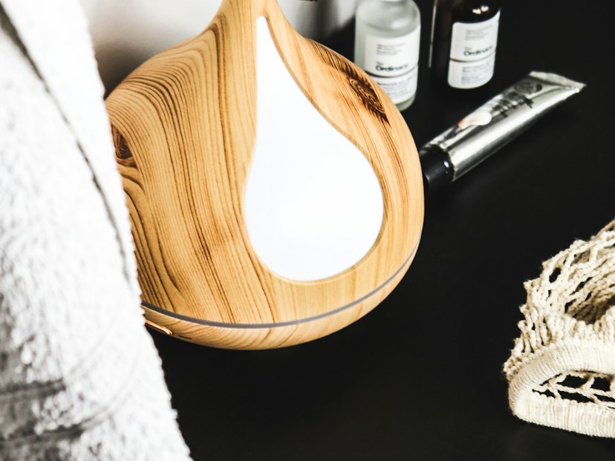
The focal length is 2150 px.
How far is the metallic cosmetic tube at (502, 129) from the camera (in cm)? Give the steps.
Opposite edges: (425, 191), (583, 83)
Real size ≈ 9.6 cm
Size in pixels = √((583 - 425)² + (191 - 83)²) = 191 px
Depth = focal length · real size / size in pixels = 2150 · 9.6 / 191 = 108.1 cm
